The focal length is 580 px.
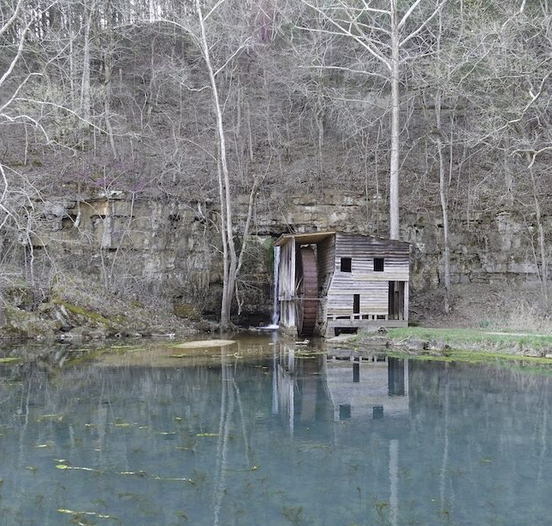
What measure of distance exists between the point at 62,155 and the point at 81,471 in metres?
23.7

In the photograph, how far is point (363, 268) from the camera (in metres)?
20.1

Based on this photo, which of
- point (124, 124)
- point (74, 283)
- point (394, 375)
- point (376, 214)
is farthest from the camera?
point (124, 124)

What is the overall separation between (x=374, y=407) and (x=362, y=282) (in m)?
10.8

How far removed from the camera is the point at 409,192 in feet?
87.4

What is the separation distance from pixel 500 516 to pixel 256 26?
30.5 m

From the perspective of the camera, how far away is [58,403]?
375 inches

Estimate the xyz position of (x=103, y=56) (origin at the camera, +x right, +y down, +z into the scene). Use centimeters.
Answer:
(-886, -1062, 3006)

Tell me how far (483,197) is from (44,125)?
69.9ft

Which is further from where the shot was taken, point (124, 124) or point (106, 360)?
point (124, 124)

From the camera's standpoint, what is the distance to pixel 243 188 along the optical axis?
26.4 metres

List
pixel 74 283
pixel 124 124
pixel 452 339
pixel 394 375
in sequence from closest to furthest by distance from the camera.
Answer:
pixel 394 375 < pixel 452 339 < pixel 74 283 < pixel 124 124

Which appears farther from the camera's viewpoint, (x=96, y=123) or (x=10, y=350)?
(x=96, y=123)

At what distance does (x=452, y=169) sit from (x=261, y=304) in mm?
11190

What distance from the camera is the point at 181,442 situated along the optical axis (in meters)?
7.30

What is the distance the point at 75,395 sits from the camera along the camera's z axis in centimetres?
1013

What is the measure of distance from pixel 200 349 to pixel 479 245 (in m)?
14.7

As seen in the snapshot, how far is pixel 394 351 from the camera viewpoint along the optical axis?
16017 mm

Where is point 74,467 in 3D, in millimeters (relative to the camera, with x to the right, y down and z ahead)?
(-2201, 2230, 6298)

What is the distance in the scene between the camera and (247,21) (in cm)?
2929

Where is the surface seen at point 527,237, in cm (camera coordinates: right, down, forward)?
(1096, -112, 2517)

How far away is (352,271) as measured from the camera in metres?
20.0

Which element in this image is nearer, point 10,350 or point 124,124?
point 10,350
